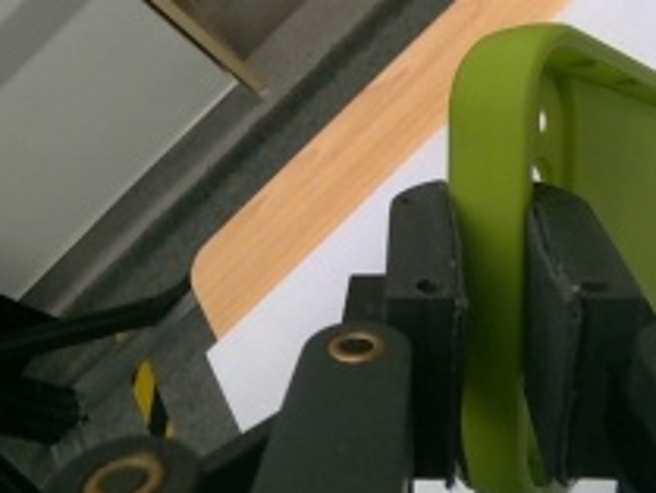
Distance of the spot at <218, 394> from the lens? In inches, please. Format: JSON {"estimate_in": 50.8}
the camera and the lime-green soft rubber phone case at <635, 183> more than 16 inches apart? Format: JSON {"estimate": false}
What's the spatial distance between the spot at <236, 246> and the lime-green soft rubber phone case at <635, 183>? In inches, please. Format: JSON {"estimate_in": 13.8}
